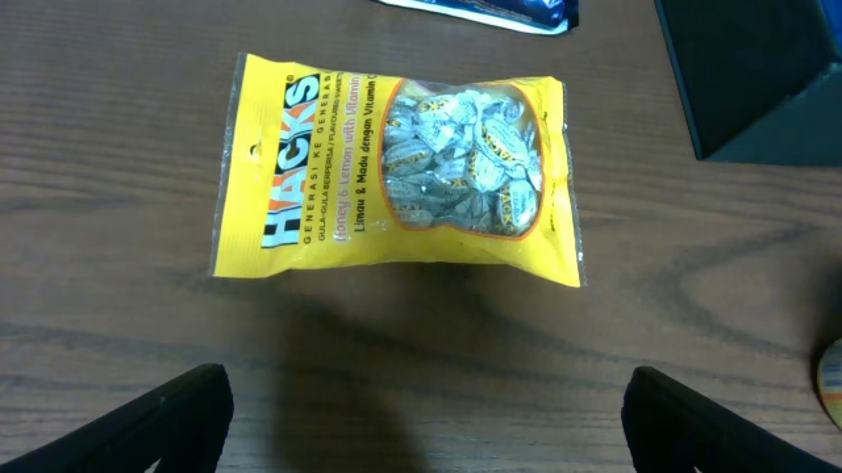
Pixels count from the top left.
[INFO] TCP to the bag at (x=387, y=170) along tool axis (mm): 109
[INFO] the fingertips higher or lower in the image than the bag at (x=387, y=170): lower
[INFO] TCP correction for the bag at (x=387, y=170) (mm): left: 15, up: 16
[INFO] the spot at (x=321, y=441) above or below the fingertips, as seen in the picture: below
